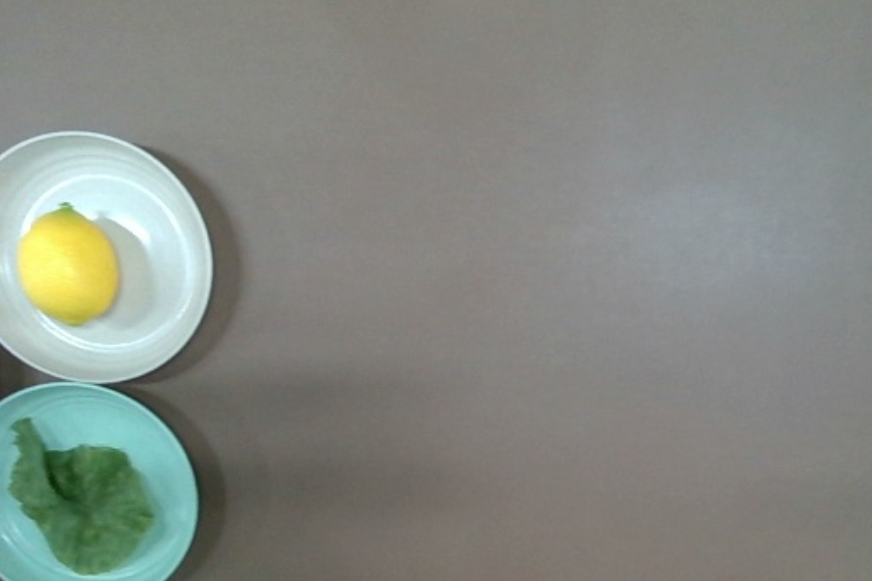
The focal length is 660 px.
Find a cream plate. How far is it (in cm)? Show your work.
Location: (111, 180)
Opposite edges: (87, 133), (87, 381)
Apparent size = 381 - 133 = 248 px
Physical size: about 19.6 cm
Distance from the camera = focal length * physical size / apparent size = 660 * 19.6 / 248 = 52.2 cm
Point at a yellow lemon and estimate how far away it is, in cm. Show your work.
Location: (67, 260)
Opposite edges: (33, 303), (102, 233)
Apparent size = sqrt((102 - 33)^2 + (303 - 233)^2) = 98 px
Physical size: about 7.3 cm
Distance from the camera = focal length * physical size / apparent size = 660 * 7.3 / 98 = 49.2 cm
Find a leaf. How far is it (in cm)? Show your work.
Location: (85, 498)
Opposite edges: (31, 519), (125, 452)
Apparent size = sqrt((125 - 31)^2 + (519 - 452)^2) = 115 px
Physical size: about 9.1 cm
Distance from the camera = focal length * physical size / apparent size = 660 * 9.1 / 115 = 52.2 cm
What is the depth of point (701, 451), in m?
0.58
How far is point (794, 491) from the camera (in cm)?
58.3
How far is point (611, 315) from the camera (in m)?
0.56
